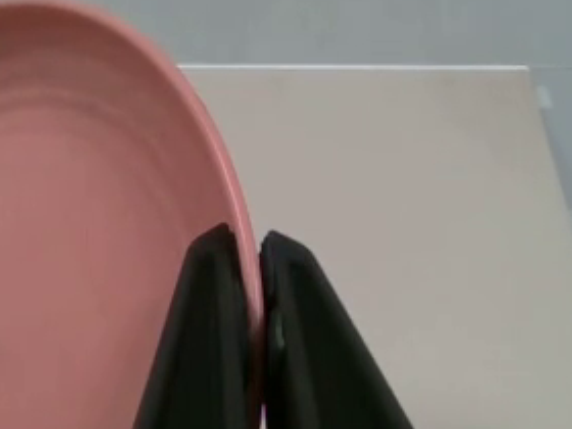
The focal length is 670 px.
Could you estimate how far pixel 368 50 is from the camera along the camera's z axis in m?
0.680

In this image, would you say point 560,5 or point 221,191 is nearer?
point 221,191

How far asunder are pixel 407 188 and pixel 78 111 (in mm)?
401

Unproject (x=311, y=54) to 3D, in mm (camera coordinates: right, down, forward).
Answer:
(22, -159, 691)

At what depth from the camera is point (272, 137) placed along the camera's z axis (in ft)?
1.960

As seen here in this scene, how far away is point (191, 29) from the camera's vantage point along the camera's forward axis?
2.268 ft

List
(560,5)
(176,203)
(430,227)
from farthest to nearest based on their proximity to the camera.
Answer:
(560,5) → (430,227) → (176,203)

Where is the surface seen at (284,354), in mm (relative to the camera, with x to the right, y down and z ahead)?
(-1, 20, 93)

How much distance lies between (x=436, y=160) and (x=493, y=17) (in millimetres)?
175

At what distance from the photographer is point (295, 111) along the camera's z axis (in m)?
0.630

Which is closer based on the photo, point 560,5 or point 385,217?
point 385,217

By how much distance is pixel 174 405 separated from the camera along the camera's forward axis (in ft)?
0.271

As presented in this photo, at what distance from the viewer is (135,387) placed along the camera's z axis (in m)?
0.136

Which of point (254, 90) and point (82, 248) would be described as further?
point (254, 90)

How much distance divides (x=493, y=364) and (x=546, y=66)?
1.239 feet

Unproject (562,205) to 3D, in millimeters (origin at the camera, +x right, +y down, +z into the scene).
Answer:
(194, -5, 505)

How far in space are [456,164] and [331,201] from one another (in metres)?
0.109

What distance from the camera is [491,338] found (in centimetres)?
40.7

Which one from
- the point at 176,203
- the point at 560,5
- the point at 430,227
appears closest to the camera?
the point at 176,203

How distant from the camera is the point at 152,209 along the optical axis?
142mm

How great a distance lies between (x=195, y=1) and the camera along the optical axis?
2.205 feet

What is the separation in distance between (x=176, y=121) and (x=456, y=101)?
530mm

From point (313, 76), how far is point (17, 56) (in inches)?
21.24
